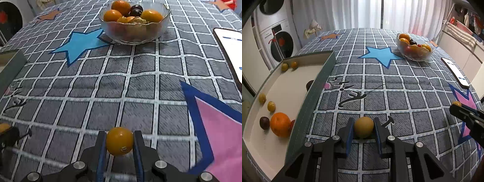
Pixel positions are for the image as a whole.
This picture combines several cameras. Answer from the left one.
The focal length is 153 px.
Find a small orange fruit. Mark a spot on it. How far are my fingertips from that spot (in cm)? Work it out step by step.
Where the fingertips would meet: at (119, 139), depth ≈ 12.9 cm
Small orange fruit: at (119, 141), depth ≈ 10.6 cm
Ahead = object depth - fingertip depth = 10.6 - 12.9 = -2.3 cm
Right of the fingertips ≈ 0.0 cm
Down from the fingertips ≈ -0.5 cm
Straight-line distance = √(ahead² + right² + down²) = √((-2.3)² + 0.0² + (-0.5)²) = 2.4 cm
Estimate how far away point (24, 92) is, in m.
0.220
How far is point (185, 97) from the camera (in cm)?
16.4
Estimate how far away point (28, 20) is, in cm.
159.6
